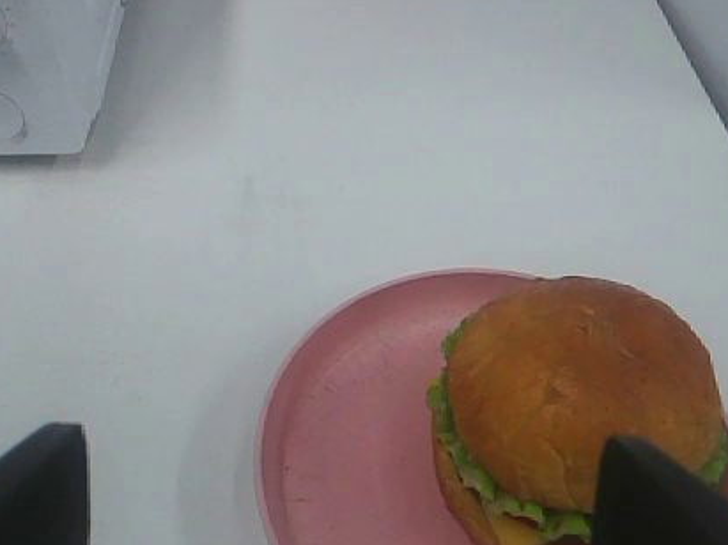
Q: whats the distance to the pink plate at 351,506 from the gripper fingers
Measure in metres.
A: 0.270 m
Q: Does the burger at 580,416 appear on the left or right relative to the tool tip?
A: Right
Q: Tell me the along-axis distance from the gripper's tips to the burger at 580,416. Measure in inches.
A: 6.6 in
